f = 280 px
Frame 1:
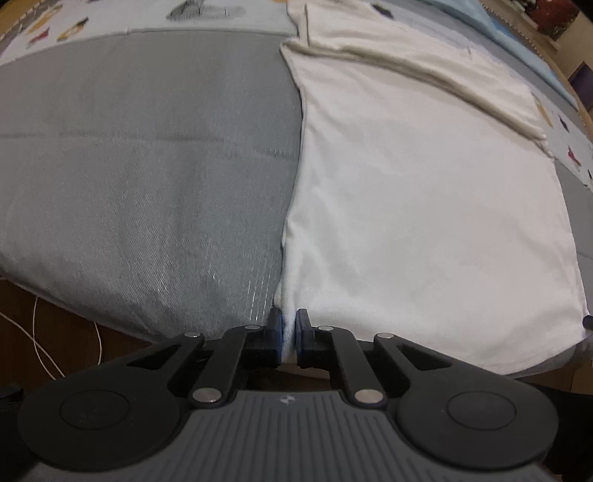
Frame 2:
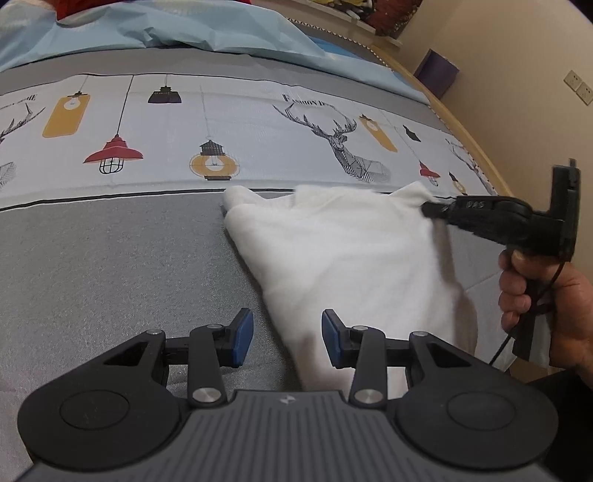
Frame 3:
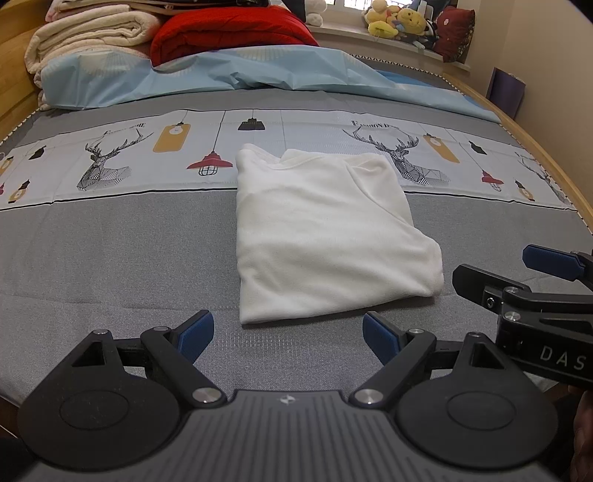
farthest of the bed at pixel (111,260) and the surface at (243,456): the bed at pixel (111,260)
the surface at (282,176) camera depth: 364mm
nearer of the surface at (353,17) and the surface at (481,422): the surface at (481,422)
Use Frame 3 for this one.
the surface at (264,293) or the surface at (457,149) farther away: the surface at (457,149)
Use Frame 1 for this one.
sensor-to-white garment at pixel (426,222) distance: 221mm
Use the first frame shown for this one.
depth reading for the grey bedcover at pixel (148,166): 204mm
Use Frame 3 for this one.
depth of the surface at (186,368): 71mm
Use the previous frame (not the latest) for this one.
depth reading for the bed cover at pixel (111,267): 222mm
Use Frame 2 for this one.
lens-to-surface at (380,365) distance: 75mm
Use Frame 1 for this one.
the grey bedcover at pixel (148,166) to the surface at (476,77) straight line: 498mm
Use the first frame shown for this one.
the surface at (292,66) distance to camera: 263mm
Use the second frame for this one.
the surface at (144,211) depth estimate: 265mm
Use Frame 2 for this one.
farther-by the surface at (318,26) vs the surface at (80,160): 774mm
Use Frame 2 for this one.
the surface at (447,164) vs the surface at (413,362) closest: the surface at (413,362)
